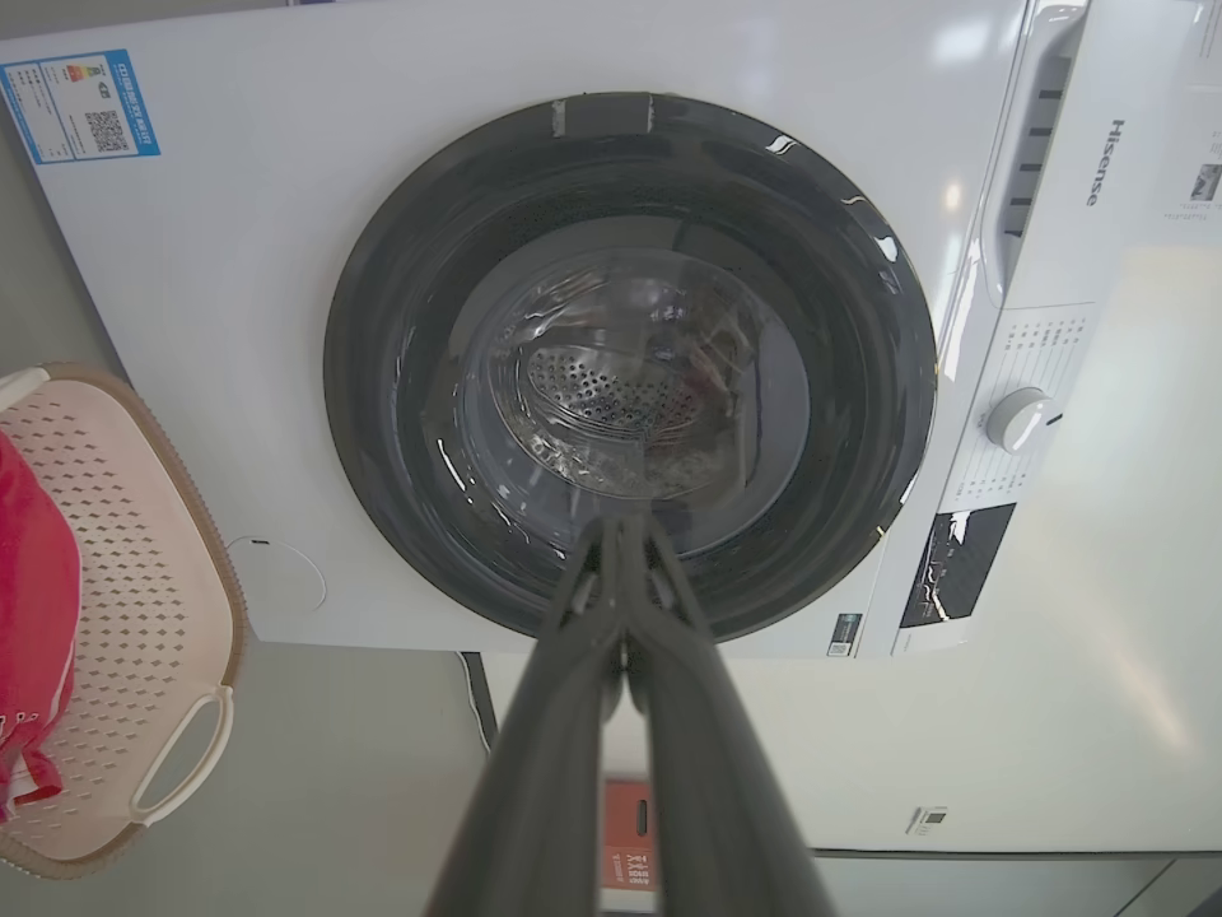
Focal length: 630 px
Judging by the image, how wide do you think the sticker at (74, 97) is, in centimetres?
7.1 centimetres.
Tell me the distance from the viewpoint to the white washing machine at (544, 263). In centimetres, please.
48.8 centimetres.
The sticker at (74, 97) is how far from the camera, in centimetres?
43.9 centimetres.
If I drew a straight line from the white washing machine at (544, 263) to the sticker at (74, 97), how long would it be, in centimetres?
36.8 centimetres.
